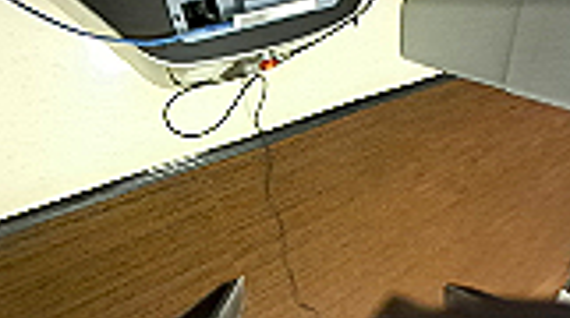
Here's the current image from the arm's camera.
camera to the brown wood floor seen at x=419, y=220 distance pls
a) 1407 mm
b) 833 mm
a) 1407 mm
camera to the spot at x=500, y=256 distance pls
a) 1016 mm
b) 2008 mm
b) 2008 mm
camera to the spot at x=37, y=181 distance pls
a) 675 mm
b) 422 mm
a) 675 mm
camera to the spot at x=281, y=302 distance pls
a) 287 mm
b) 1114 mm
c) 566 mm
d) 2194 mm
b) 1114 mm
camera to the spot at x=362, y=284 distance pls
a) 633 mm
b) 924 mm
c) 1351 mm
c) 1351 mm
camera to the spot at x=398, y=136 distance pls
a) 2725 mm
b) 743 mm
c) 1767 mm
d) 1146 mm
d) 1146 mm
